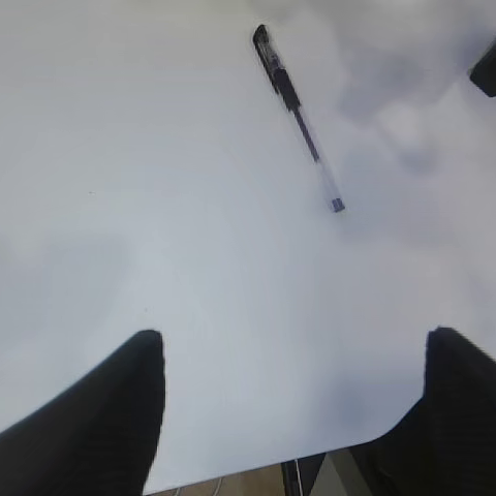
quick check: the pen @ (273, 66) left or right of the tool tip left
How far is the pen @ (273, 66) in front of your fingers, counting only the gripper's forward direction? 29.2 cm
